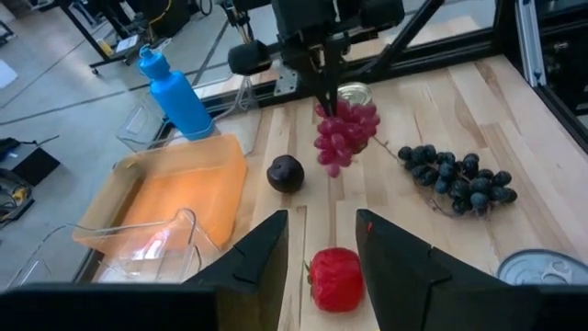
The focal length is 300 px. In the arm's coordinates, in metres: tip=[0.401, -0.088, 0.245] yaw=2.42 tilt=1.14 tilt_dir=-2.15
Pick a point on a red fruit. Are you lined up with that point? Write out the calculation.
Red fruit: pixel (335, 279)
Going straight down, the gripper lands: below the picture
Offset right in the picture ≈ -0.032 m
Offset up in the picture ≈ 0.068 m
Picture right, in the arm's axes = (cos(yaw), sin(yaw)) = (cos(2.42), sin(2.42)) = (-0.751, 0.661)
Picture up, in the arm's axes = (-sin(yaw), cos(yaw)) = (-0.661, -0.751)
Move = offset right × picture right + offset up × picture up = -0.032 × (-0.751, 0.661) + 0.068 × (-0.661, -0.751) = (-0.021, -0.072) m
New position = tip + move = (0.401, -0.088) + (-0.021, -0.072) = (0.380, -0.160) m
Length of the move = √((-0.021)² + (-0.072)²) = 0.075 m
Lined up (within 0.02 m)? 0.075 ≥ 0.02, so no
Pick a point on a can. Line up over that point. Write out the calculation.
Can: pixel (536, 267)
Going straight down, the gripper lands: below the picture
Offset right in the picture ≈ 0.157 m
Offset up in the picture ≈ 0.066 m
Picture right, in the arm's axes = (cos(yaw), sin(yaw)) = (cos(2.42), sin(2.42)) = (-0.751, 0.661)
Picture up, in the arm's axes = (-sin(yaw), cos(yaw)) = (-0.661, -0.751)
Move = offset right × picture right + offset up × picture up = 0.157 × (-0.751, 0.661) + 0.066 × (-0.661, -0.751) = (-0.162, 0.054) m
New position = tip + move = (0.401, -0.088) + (-0.162, 0.054) = (0.239, -0.034) m
Length of the move = √((-0.162)² + 0.054²) = 0.171 m
Already lined up (within 0.02 m)? 0.171 ≥ 0.02, so no
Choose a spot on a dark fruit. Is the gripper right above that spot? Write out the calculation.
Dark fruit: pixel (285, 173)
Going straight down, the gripper lands: below the picture
Offset right in the picture ≈ -0.095 m
Offset up in the picture ≈ 0.244 m
Picture right, in the arm's axes = (cos(yaw), sin(yaw)) = (cos(2.42), sin(2.42)) = (-0.751, 0.661)
Picture up, in the arm's axes = (-sin(yaw), cos(yaw)) = (-0.661, -0.751)
Move = offset right × picture right + offset up × picture up = -0.095 × (-0.751, 0.661) + 0.244 × (-0.661, -0.751) = (-0.090, -0.246) m
New position = tip + move = (0.401, -0.088) + (-0.090, -0.246) = (0.311, -0.334) m
Length of the move = √((-0.090)² + (-0.246)²) = 0.262 m
Lined up (within 0.02 m)? 0.262 ≥ 0.02, so no
